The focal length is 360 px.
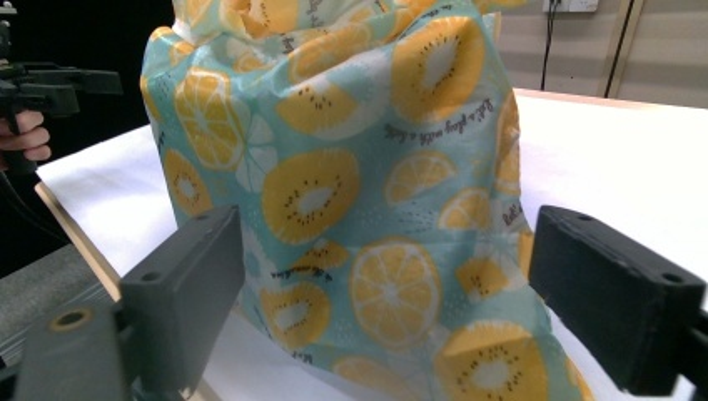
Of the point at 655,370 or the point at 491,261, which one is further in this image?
the point at 491,261

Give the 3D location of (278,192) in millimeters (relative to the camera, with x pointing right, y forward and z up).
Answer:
(-33, 163, 4)

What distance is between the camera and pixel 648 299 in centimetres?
6.4

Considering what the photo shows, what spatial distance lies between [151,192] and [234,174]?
11.66 inches

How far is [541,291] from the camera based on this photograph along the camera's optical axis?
9.5cm

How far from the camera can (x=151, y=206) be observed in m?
0.39

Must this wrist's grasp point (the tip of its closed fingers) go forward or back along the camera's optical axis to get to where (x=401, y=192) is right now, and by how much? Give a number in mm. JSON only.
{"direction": "forward", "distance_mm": 50}

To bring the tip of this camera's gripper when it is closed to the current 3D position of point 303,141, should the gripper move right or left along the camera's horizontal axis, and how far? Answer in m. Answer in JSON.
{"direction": "left", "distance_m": 0.030}

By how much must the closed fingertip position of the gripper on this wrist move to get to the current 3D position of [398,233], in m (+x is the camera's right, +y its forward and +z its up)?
(0.012, 0.051, -0.006)

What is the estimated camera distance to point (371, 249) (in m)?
0.17

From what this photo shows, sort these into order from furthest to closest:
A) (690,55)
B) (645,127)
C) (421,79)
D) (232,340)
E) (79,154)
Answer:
(690,55), (79,154), (645,127), (232,340), (421,79)

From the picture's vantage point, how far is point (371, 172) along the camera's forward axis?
0.531 ft

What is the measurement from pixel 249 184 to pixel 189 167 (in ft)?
0.18

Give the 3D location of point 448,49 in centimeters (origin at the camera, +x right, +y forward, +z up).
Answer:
(3.9, 14.6, 6.2)

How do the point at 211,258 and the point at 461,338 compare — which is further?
the point at 461,338

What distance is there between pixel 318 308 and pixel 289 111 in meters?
0.10

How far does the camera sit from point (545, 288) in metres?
0.09

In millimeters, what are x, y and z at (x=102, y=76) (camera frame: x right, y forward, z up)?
(-266, 383, 134)

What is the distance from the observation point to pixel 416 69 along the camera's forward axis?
0.14 metres

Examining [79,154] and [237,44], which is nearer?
[237,44]

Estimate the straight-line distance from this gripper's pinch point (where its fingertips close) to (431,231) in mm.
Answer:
52

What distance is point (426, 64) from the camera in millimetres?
145

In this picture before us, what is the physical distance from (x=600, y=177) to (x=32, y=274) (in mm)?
1777

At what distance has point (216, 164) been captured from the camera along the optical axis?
182mm

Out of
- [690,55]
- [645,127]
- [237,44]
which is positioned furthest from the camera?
[690,55]

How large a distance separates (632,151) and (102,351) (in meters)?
0.44

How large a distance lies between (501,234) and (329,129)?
0.290 feet
